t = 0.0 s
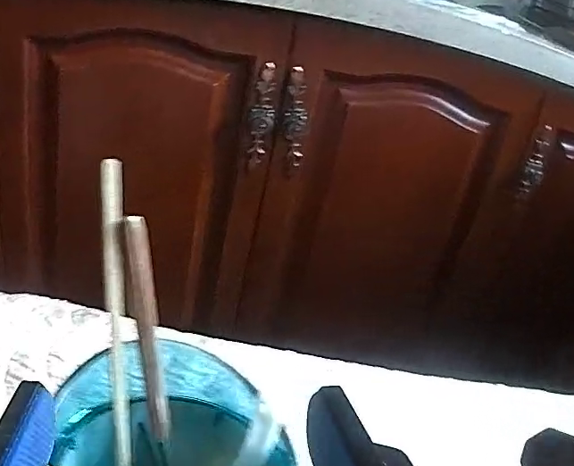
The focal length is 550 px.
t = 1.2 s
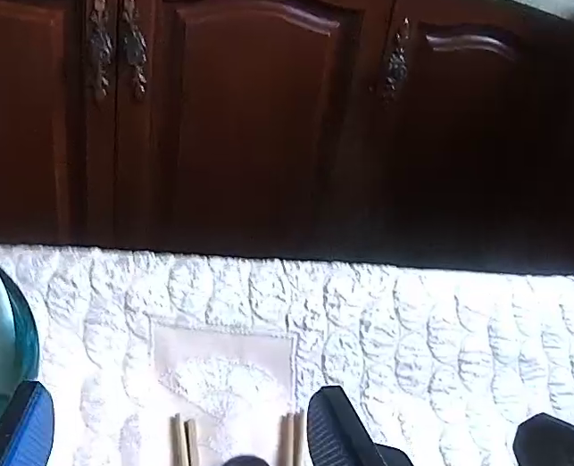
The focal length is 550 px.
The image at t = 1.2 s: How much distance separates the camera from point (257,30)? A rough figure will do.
74 cm.
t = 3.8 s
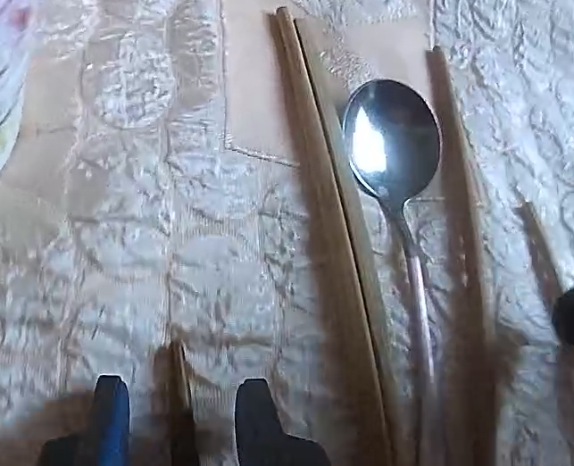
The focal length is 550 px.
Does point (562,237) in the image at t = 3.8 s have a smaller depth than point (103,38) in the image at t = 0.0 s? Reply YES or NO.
YES.
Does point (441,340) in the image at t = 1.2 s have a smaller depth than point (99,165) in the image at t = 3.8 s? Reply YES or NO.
NO.
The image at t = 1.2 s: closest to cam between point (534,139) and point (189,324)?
Point (189,324).
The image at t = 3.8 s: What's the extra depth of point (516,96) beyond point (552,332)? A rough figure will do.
5 cm.
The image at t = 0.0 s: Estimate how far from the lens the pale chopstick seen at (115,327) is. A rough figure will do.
23 cm.
